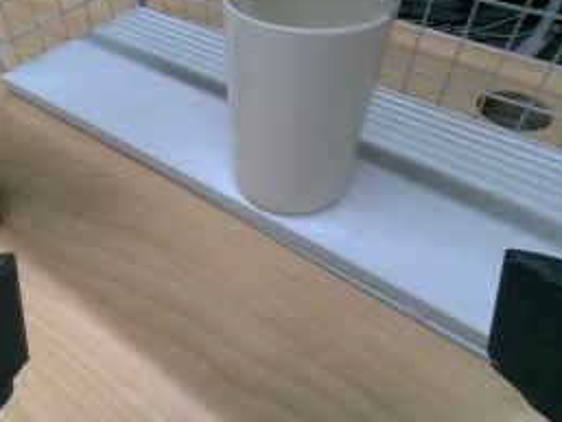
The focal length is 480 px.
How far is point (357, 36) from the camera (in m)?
0.178
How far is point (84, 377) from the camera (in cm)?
21.2
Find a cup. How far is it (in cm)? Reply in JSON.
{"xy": [309, 16], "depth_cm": 23.4}
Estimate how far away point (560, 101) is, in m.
0.344
